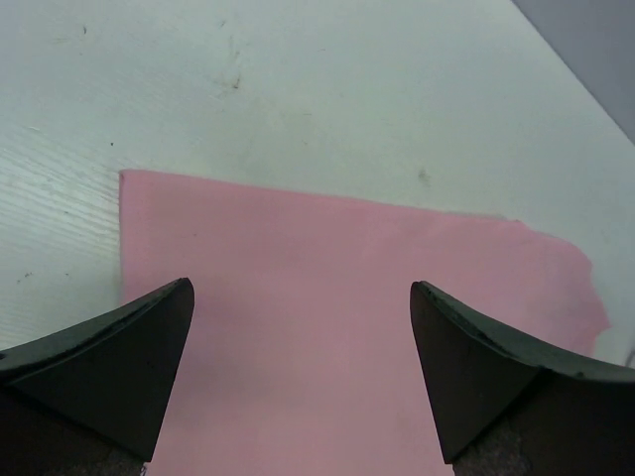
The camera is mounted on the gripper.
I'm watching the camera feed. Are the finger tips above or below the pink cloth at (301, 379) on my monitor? The finger tips appear above the pink cloth at (301, 379) in the image.
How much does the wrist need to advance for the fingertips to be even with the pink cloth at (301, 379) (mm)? Along the tool axis, the pink cloth sits beyond the tool tip by 27 millimetres.
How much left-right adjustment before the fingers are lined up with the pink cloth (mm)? With respect to the gripper tips, the lateral displacement of the pink cloth is 7 millimetres left.
